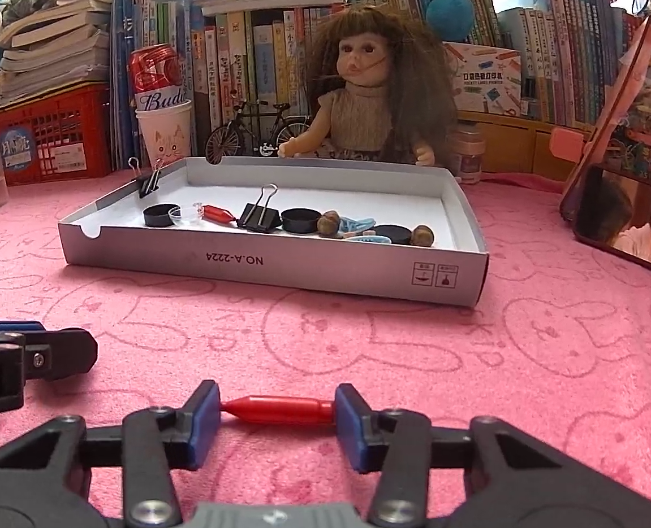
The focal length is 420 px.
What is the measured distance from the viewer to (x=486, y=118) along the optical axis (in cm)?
52.6

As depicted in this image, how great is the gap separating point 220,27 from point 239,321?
1.626ft

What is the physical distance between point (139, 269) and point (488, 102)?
49.5cm

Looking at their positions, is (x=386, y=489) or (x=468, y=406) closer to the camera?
(x=386, y=489)

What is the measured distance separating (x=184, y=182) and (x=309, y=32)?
0.935 ft

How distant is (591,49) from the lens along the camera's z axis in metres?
0.494

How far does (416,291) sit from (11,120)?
0.686m

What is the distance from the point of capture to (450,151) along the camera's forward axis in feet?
1.580

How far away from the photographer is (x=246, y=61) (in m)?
0.554

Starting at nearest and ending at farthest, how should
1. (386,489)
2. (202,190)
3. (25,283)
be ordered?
(386,489) < (25,283) < (202,190)

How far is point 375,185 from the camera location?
0.442 metres

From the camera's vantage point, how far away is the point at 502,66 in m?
0.502

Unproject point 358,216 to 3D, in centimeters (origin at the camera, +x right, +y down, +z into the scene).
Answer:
(3.0, -4.3, 37.6)

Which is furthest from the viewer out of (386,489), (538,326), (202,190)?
(202,190)

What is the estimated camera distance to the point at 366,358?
0.202 m

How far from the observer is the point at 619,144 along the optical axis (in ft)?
1.117

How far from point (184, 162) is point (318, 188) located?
0.160 m

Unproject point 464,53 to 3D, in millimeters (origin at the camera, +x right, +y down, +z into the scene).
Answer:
(195, -287, 502)

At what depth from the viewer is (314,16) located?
1.715 ft

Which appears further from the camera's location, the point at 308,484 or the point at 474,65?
the point at 474,65

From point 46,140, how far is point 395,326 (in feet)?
2.032

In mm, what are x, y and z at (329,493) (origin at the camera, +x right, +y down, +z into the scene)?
(3, 80, 132)

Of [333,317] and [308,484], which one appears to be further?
[333,317]
